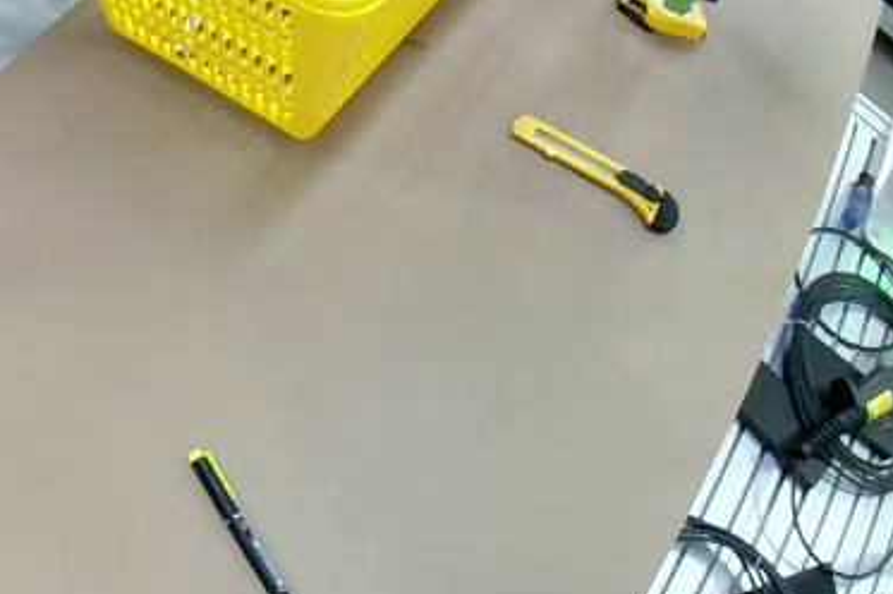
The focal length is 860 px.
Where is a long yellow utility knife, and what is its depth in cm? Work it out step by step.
Pixel: (642, 195)
Opposite edges: (520, 116), (677, 223)
Size in pixels = sqrt((677 - 520)^2 + (223 - 116)^2) = 190 px
Real size ≈ 14.6 cm
Depth = focal length * real size / size in pixels = 860 * 14.6 / 190 = 66.1 cm
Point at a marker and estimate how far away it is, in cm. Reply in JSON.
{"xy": [207, 470], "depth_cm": 51.8}
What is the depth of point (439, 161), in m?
0.618
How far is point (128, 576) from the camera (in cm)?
50.3
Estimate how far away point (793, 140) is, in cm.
68.7
